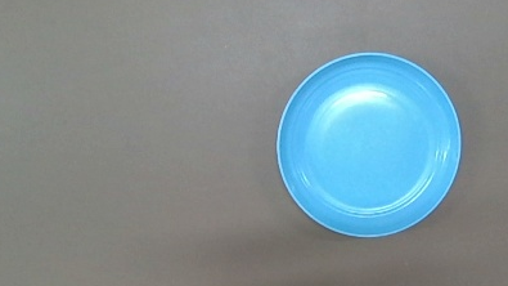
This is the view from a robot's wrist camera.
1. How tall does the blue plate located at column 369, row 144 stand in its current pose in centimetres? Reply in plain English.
It's 2.0 cm tall.
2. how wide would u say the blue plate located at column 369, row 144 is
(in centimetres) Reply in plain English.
19.6 cm or so.
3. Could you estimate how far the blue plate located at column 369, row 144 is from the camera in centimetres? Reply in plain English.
It's about 55.4 cm away.
